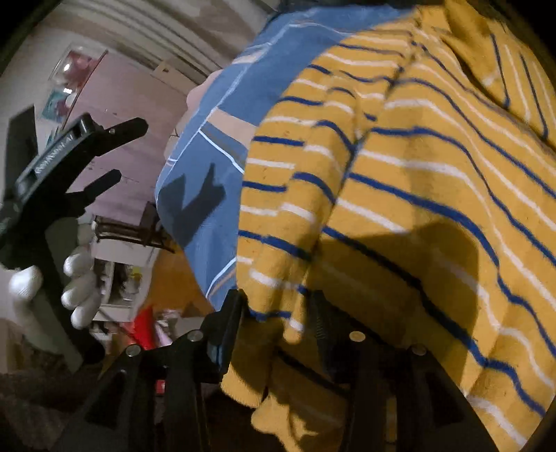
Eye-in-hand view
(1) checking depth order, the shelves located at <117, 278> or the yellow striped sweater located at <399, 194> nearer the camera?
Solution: the yellow striped sweater
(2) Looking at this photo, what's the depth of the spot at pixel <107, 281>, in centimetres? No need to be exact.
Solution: about 139 cm
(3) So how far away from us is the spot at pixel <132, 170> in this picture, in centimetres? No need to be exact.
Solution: about 126 cm
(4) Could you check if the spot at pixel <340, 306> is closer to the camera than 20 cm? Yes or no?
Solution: yes
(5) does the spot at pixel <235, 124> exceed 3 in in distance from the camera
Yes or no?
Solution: yes
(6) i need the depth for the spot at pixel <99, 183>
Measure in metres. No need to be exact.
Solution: about 0.18 m
